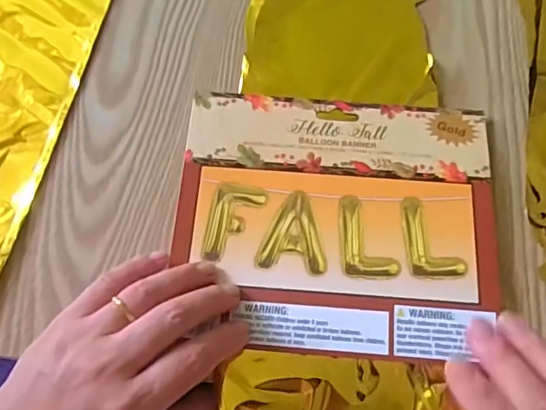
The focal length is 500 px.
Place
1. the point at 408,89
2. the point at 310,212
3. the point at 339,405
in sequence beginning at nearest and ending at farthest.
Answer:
the point at 339,405, the point at 310,212, the point at 408,89

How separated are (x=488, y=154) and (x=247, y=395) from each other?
0.685ft

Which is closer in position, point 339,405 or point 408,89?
point 339,405

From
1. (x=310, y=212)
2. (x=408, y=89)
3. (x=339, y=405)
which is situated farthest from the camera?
(x=408, y=89)

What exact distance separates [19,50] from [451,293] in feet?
1.07

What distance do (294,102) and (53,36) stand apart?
0.17 metres

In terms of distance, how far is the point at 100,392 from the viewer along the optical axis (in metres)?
0.23

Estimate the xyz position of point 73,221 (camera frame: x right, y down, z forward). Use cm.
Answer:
(-12.2, 1.0, 30.7)

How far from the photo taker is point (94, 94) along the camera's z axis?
13.38 inches

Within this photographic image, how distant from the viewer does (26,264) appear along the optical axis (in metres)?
0.30

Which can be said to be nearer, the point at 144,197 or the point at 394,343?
the point at 394,343

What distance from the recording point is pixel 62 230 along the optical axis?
1.002 ft

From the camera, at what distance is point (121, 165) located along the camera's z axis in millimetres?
322

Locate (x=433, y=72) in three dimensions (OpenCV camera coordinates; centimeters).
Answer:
(11.2, -9.2, 35.1)

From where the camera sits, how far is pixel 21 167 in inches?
12.53

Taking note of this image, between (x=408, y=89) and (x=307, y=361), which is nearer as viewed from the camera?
(x=307, y=361)

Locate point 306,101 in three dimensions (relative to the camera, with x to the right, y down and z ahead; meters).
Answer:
(0.023, -0.069, 0.338)

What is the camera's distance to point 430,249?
0.30 metres

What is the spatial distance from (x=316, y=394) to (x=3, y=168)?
0.23 metres

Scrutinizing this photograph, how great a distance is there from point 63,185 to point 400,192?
0.21 metres

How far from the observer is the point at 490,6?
37.3cm

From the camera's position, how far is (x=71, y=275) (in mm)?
296

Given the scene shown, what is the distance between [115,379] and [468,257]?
20.4 centimetres
